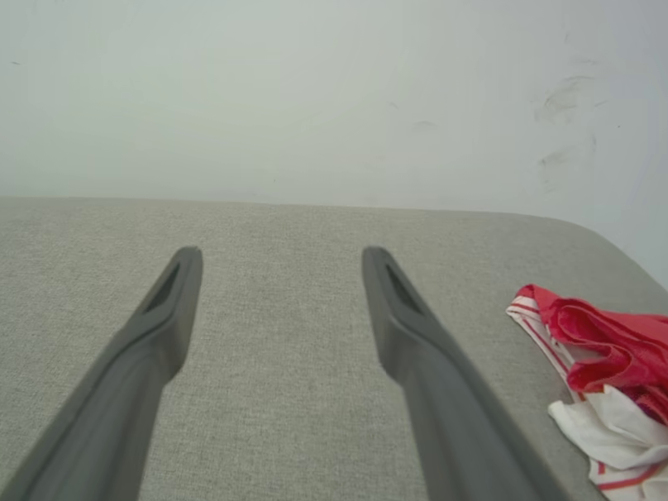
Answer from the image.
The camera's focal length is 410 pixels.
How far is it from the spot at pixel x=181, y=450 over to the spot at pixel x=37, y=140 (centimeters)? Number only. 65.2
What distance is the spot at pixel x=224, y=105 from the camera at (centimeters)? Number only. 60.5
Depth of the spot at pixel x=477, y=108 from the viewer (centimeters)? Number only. 62.1
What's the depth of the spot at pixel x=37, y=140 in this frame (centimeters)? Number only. 62.3
